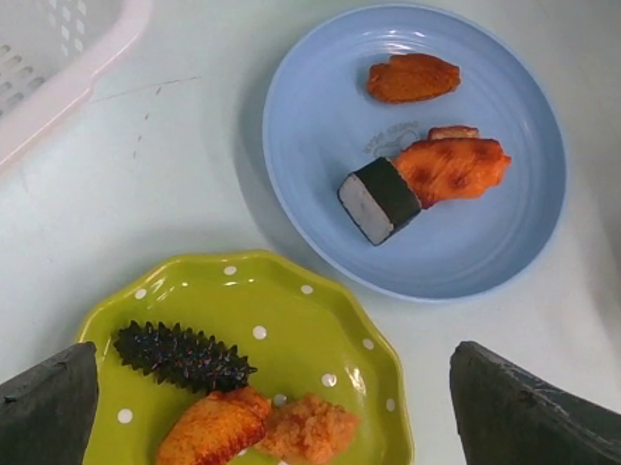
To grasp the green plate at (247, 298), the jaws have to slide left.
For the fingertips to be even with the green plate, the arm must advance 0.13 m.
